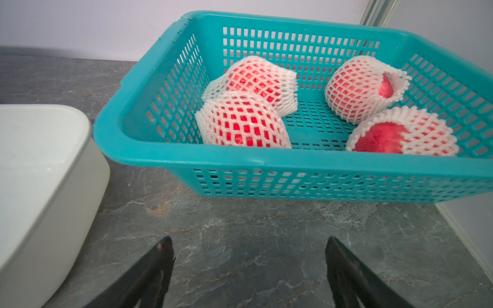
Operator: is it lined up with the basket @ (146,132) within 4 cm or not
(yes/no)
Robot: No
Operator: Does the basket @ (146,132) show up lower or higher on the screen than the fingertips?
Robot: Higher
